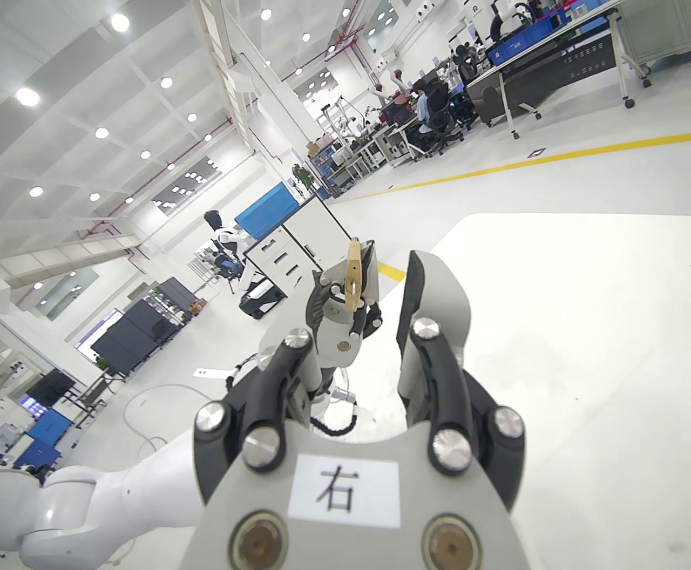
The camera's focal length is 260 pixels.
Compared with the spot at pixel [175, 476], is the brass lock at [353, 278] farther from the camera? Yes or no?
No

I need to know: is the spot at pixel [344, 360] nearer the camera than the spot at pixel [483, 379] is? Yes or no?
Yes

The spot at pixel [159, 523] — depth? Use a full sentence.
Measured from the camera, the spot at pixel [159, 523] is 26.9 cm away.

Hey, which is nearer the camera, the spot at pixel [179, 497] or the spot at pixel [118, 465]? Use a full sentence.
Between the spot at pixel [179, 497] and the spot at pixel [118, 465], the lens is nearest to the spot at pixel [179, 497].

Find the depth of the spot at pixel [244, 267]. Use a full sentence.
Measured from the camera, the spot at pixel [244, 267] is 316.2 cm away.

